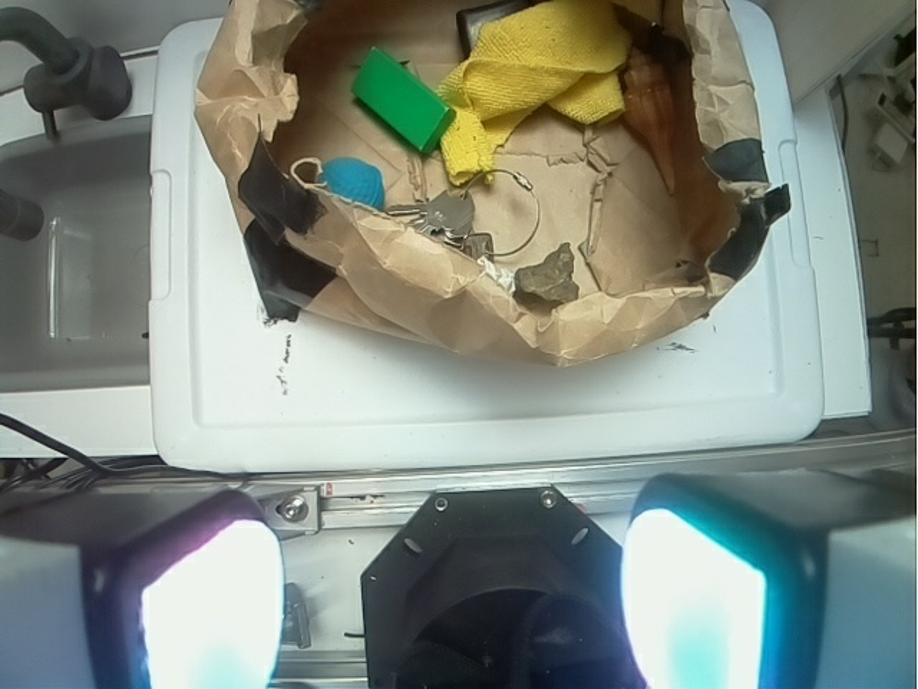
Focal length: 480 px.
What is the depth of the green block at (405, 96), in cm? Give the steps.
Physical size ≈ 3.1 cm
Endpoints: (383, 122), (419, 81)
Size in pixels = √((419 − 383)² + (122 − 81)²) = 55 px
Distance = focal length × physical size / size in pixels = 480 × 3.1 / 55 = 27.1 cm
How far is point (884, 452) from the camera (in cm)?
28.0
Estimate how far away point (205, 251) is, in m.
0.289
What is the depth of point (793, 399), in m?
0.280
